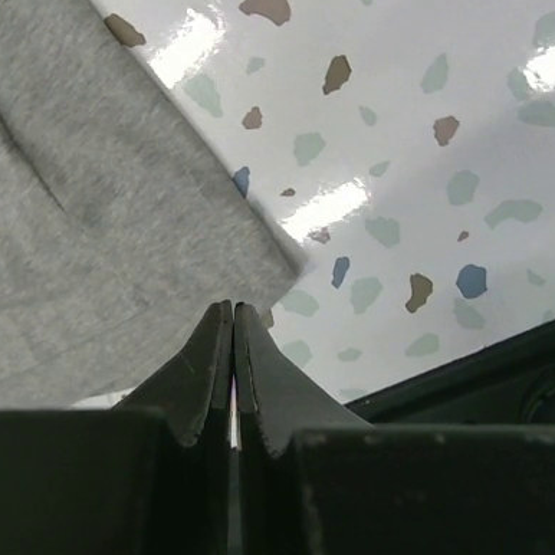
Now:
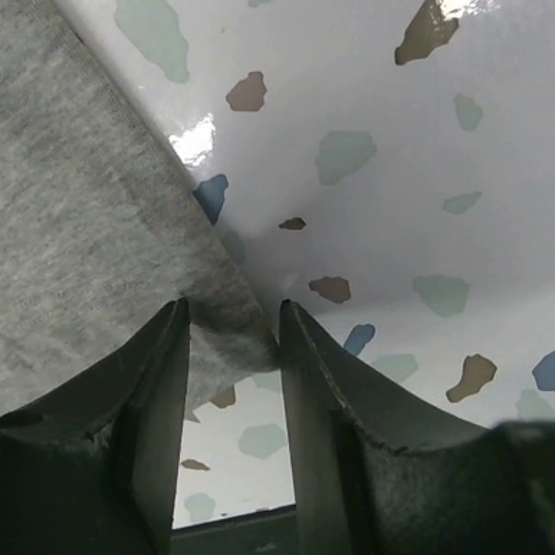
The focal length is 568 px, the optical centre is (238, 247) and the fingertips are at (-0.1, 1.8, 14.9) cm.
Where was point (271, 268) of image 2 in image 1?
[280, 221]
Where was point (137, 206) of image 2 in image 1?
[199, 186]
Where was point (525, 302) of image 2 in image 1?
[435, 232]
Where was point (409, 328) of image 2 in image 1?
[369, 257]
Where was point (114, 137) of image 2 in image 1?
[186, 149]
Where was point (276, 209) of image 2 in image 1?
[277, 184]
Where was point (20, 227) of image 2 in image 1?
[141, 209]
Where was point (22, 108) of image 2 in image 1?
[140, 138]
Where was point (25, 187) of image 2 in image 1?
[143, 184]
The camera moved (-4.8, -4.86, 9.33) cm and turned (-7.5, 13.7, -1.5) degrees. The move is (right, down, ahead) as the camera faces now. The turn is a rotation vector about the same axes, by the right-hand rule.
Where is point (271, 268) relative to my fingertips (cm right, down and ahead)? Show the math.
In image 1: (280, 221)
Lens distortion: small
Without the rotation = (280, 221) rotated by (7.5, -13.7, 1.5) degrees = (144, 144)
Parallax in x = 144 - 271 = -127 px
Pixels from centre = 144 - 238 = -94 px
Depth = (focal length × move right - pixels from centre × move ahead) / parallax = (568 × (-4.8) - (-94) × 9.33) / (-127) = (-2726.4 - (-877.02)) / (-127) = -1849.38 / (-127) = 14.6 cm
Right of the camera = (x - centre x) × depth / focal length = (271 - 238) × 14.6 / 568 = 0.8 cm
Down from the camera = (y - centre y) × depth / focal length = (268 - 247) × 14.6 / 568 = 0.5 cm
Offset = (right, down, depth) - fingertips = (0.8, 0.5, 14.6) - (-0.1, 1.8, 14.9) = (0.9, -1.3, -0.3) cm
Would closing now pinch that exact spot? maybe
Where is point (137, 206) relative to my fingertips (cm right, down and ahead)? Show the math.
In image 1: (199, 186)
Lens distortion: small
Without the rotation = (199, 186) rotated by (7.5, -13.7, 1.5) degrees = (57, 101)
Parallax in y = 101 - 206 = -105 px
Pixels from centre = 101 - 247 = -146 px
Depth = (focal length × move down - pixels from centre × move ahead) / parallax = (568 × (-4.86) - (-146) × 9.33) / (-105) = (-2760.48 - (-1362.18)) / (-105) = -1398.3 / (-105) = 13.3 cm
Right of the camera = (x - centre x) × depth / focal length = (137 - 238) × 13.3 / 568 = -2.4 cm
Down from the camera = (y - centre y) × depth / focal length = (206 - 247) × 13.3 / 568 = -1.0 cm
Offset = (right, down, depth) - fingertips = (-2.4, -1.0, 13.3) - (-0.1, 1.8, 14.9) = (-2.3, -2.8, -1.6) cm
Would closing now pinch that exact spot? no
